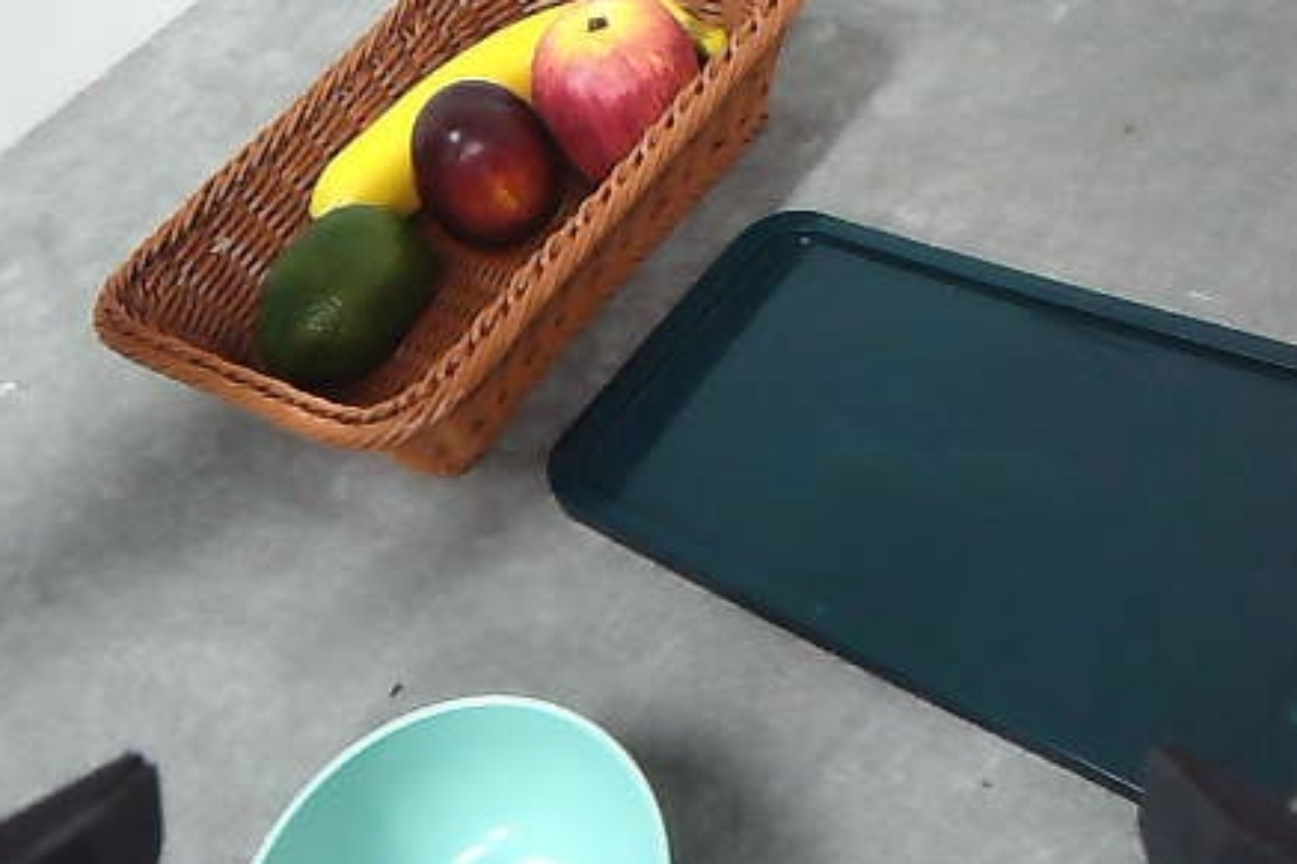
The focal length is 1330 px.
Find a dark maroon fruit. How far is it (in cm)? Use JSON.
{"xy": [482, 158], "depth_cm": 53.0}
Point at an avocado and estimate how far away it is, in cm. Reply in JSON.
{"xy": [345, 295], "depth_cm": 52.6}
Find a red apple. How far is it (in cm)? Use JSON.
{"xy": [612, 75], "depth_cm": 52.4}
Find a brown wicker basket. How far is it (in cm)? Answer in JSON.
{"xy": [571, 310], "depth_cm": 51.0}
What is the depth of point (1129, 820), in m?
0.36
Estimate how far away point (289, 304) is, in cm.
52.7
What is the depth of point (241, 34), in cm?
77.4
